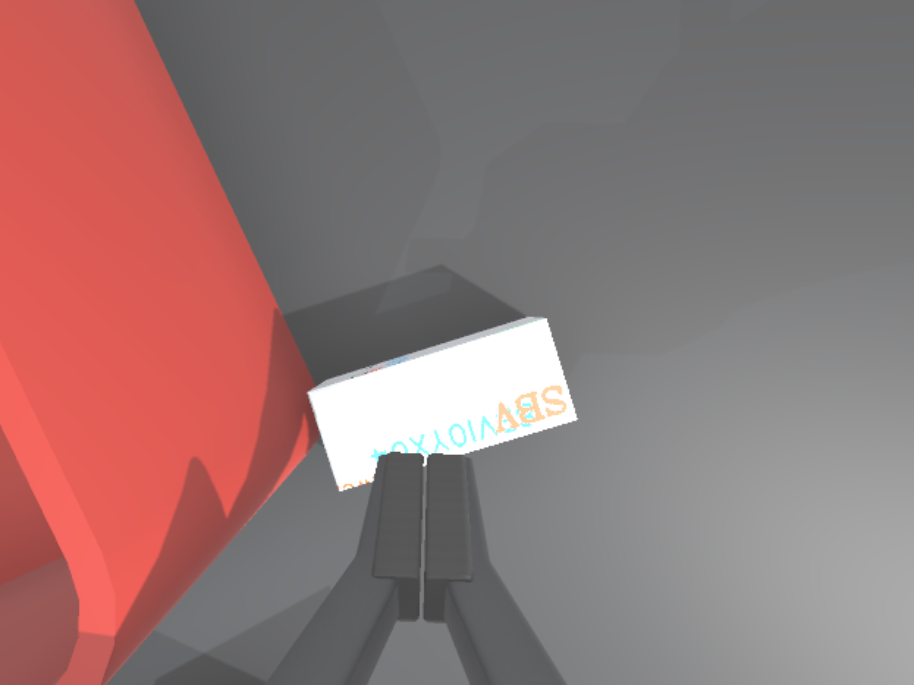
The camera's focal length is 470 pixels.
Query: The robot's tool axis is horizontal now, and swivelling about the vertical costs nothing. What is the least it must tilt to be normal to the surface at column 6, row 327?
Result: 0°.
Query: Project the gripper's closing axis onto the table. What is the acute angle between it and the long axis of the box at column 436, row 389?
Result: 19°.
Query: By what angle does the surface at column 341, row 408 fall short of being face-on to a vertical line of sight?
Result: 0°.
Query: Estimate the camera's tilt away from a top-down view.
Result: 5°.
